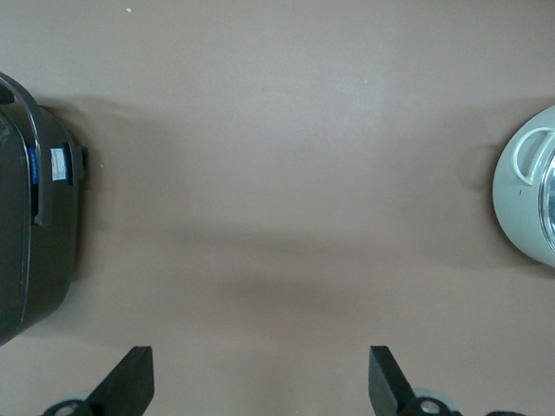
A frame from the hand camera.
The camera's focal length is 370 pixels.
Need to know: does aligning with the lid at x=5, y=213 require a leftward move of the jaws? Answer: Yes.
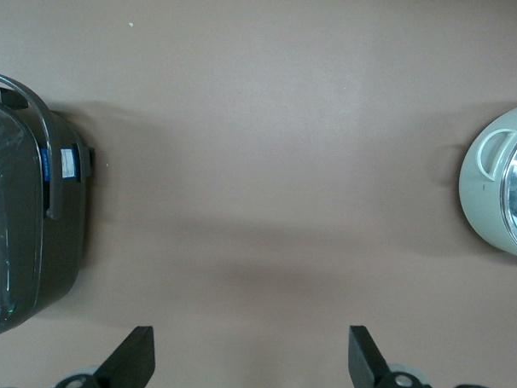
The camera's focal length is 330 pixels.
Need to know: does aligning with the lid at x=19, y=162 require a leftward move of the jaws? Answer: Yes.
